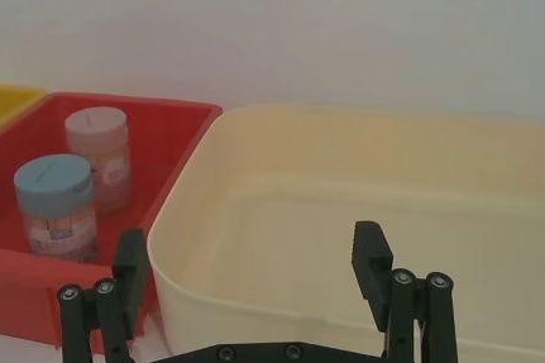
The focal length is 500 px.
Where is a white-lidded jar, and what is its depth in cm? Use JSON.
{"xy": [97, 128], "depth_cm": 39.0}
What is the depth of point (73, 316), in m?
0.137
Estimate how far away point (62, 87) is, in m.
0.572
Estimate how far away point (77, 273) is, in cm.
26.0
